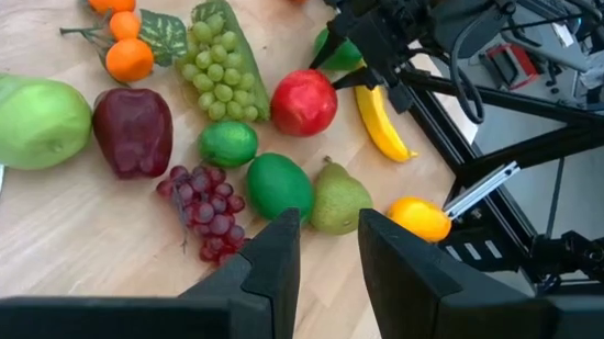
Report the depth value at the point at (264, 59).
Depth: 47.9 centimeters.
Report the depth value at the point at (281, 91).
Depth: 40.8 centimeters.
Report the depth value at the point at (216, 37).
Depth: 37.6 centimeters.
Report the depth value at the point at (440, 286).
Depth: 6.1 centimeters.
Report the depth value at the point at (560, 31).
Depth: 113.5 centimeters.
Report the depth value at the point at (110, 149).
Depth: 29.2 centimeters.
